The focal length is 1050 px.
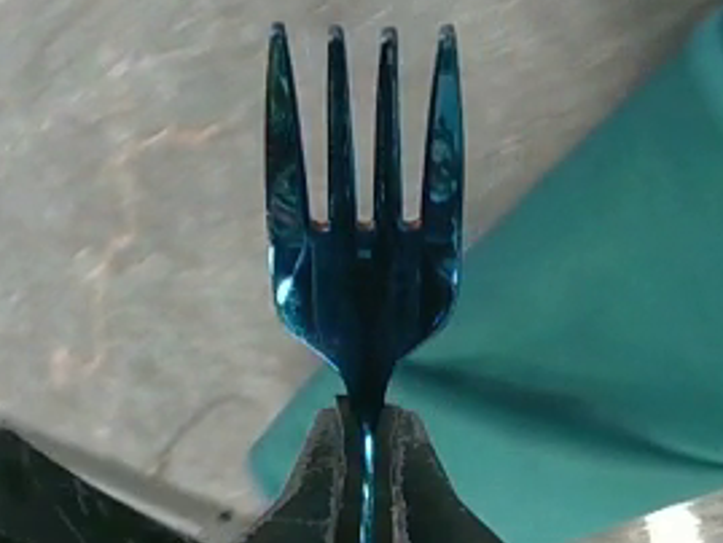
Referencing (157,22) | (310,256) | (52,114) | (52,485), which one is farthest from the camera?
(52,114)

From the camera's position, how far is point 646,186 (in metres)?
0.233

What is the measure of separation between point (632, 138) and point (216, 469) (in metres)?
0.303

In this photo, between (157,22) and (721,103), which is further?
(157,22)

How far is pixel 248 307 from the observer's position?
0.405 metres

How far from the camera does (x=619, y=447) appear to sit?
0.890 ft

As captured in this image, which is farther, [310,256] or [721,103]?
[721,103]

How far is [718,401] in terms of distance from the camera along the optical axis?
0.242 metres

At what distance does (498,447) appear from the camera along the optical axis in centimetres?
30.2

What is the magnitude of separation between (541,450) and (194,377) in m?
0.210

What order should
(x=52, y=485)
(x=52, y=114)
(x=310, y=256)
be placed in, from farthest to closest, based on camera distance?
(x=52, y=114)
(x=52, y=485)
(x=310, y=256)

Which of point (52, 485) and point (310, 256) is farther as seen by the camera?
point (52, 485)

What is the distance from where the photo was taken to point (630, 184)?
0.237 m

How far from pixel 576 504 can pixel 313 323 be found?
0.592ft

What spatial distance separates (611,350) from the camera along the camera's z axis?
26.4 centimetres

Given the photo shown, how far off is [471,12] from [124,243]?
0.233 metres

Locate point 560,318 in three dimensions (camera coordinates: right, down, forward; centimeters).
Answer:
(5.2, 1.2, 27.2)

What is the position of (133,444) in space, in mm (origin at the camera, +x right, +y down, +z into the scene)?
(-116, 88, 539)

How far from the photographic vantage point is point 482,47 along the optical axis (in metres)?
0.272

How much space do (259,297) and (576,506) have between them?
6.07 inches

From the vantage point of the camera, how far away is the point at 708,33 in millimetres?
209

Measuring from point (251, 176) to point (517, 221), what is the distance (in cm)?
12.4

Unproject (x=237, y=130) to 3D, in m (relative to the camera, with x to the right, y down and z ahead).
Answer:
(-0.042, -0.048, 0.362)
